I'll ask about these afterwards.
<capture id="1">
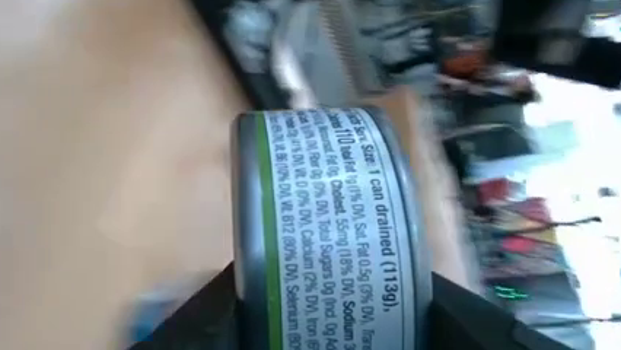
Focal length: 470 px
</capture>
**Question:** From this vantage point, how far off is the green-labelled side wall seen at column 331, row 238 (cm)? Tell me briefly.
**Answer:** Around 8.7 centimeters.

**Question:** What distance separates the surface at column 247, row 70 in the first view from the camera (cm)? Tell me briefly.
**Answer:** Approximately 46.5 centimeters.

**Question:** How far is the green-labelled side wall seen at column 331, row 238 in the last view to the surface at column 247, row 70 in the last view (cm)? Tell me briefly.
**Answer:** 40.0 centimeters

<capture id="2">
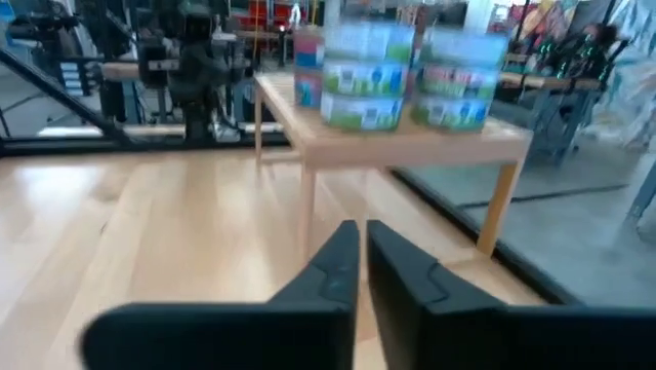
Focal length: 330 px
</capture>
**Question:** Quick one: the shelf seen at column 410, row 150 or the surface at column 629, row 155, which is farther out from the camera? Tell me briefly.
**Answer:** Looks like the surface at column 629, row 155.

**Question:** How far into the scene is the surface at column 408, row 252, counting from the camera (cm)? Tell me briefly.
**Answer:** Maybe 8.1 centimeters.

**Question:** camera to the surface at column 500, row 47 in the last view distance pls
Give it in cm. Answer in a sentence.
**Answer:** It's roughly 31.9 centimeters from the lens.

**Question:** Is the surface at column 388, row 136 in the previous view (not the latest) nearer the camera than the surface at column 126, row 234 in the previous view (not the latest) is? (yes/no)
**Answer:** Yes.

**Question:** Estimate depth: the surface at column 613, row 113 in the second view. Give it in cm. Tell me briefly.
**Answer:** Approximately 356.5 centimeters.

